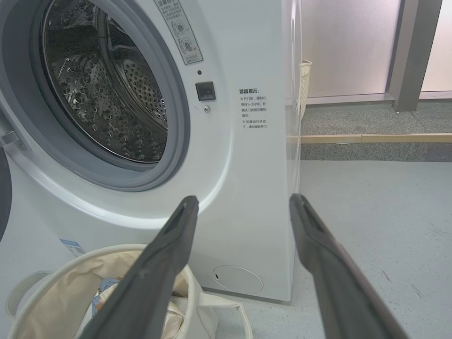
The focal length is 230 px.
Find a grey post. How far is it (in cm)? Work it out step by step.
Location: (409, 52)
Edge pixels: (392, 51), (429, 57)
Span in the image = √((429 - 392)² + (57 - 51)²) = 37 px
Physical span ≈ 15.8 cm
Depth = focal length × physical span / span in the image = 230 × 15.8 / 37 = 98.2 cm
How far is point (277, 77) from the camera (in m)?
0.245
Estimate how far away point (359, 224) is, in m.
0.701
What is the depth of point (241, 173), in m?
0.325
